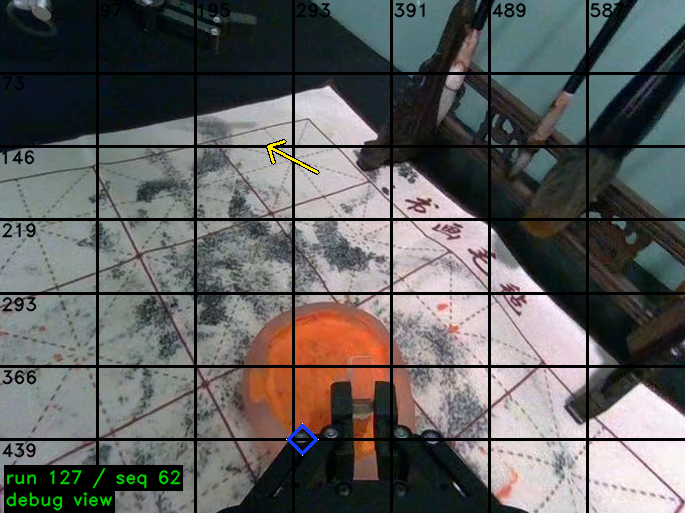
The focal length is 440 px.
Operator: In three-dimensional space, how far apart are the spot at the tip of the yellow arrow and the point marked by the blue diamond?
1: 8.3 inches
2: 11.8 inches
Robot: 2
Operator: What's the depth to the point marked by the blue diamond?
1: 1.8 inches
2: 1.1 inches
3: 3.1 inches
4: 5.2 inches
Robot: 4
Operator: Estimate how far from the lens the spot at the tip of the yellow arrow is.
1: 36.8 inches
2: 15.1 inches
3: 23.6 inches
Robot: 2
